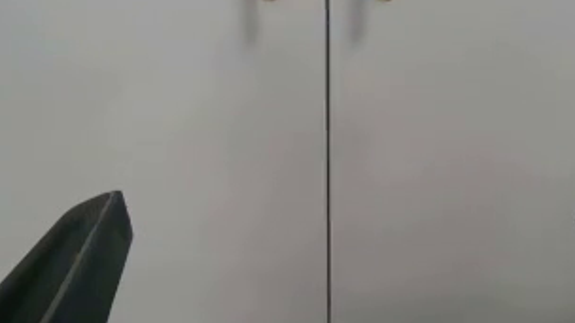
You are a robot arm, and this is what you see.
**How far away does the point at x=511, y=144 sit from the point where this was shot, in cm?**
Approx. 49.2 cm.

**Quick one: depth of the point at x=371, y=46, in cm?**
Approx. 44.3 cm.

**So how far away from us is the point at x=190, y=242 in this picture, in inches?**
Approx. 22.3 in.

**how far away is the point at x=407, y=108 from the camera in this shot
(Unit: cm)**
Approx. 47.3 cm.

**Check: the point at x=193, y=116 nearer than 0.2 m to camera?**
No.

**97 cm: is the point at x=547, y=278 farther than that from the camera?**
No.

